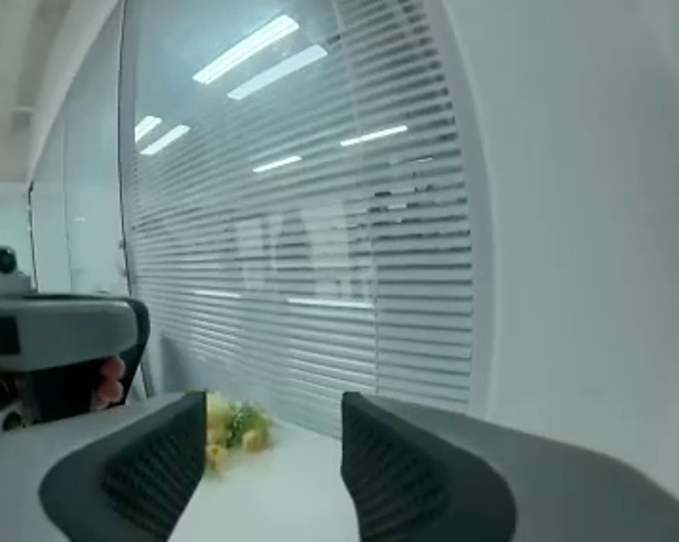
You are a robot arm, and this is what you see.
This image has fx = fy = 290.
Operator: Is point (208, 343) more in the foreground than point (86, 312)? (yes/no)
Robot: No
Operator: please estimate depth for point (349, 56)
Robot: Approx. 45.1 cm
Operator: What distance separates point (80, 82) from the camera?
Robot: Approx. 109.4 cm
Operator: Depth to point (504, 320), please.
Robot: Approx. 40.5 cm
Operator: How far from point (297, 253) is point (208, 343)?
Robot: Approx. 41.2 cm
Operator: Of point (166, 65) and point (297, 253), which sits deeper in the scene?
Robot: Point (166, 65)
